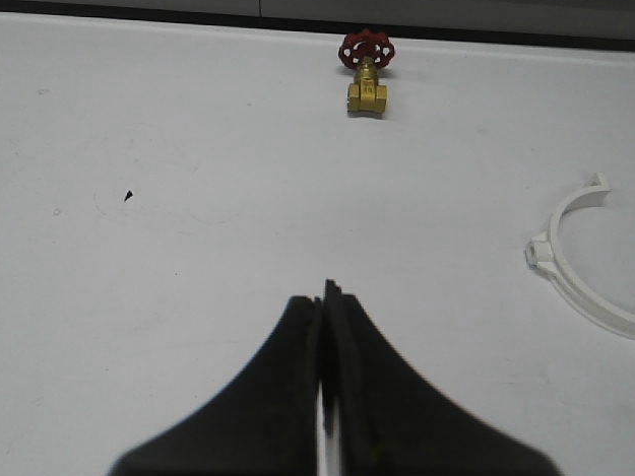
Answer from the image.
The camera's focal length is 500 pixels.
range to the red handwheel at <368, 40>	45.8 cm
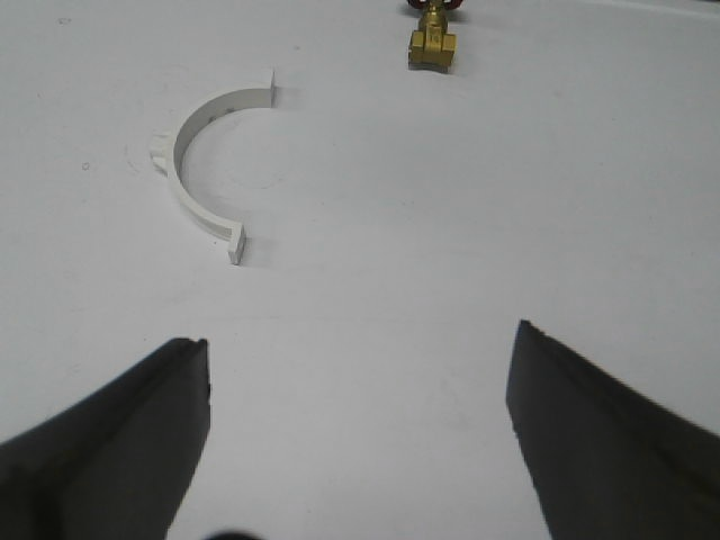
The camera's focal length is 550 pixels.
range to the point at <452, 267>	37.2 cm
